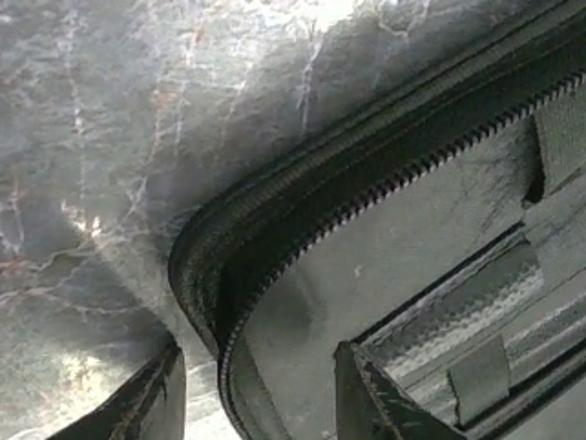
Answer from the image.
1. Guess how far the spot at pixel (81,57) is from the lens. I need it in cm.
10.4 cm.
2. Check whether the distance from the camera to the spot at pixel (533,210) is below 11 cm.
Nope.
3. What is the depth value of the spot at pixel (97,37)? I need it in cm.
10.3 cm.
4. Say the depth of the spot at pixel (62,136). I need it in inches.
4.3 in.
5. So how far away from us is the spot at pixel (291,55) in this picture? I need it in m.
0.121 m.
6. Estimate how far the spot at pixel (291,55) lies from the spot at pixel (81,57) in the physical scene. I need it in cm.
3.5 cm.
